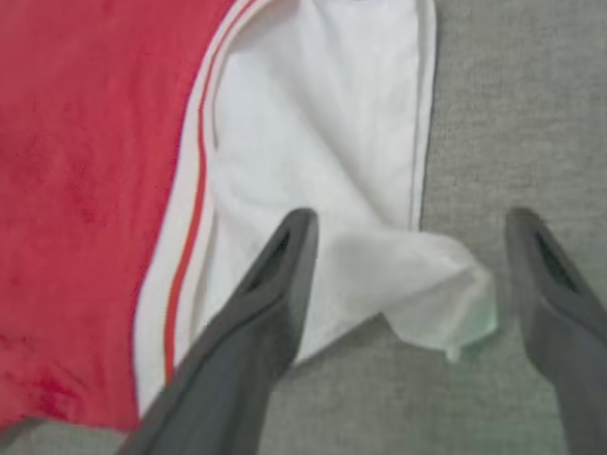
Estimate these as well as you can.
* **camera-to-spot at column 444, row 332 distance:** 12.5 cm.
* **camera-to-spot at column 405, row 404 distance:** 12.8 cm.
* **camera-to-spot at column 82, row 30 distance:** 23.1 cm.
* **camera-to-spot at column 448, row 213 distance:** 13.4 cm.
* **camera-to-spot at column 439, row 35 distance:** 15.1 cm.
* **camera-to-spot at column 241, row 259 distance:** 15.4 cm.
* **straight-line distance the spot at column 405, row 404 to the spot at column 448, row 213:** 5.1 cm.
* **the spot at column 241, row 259 to the spot at column 389, row 119 straight line:** 5.9 cm.
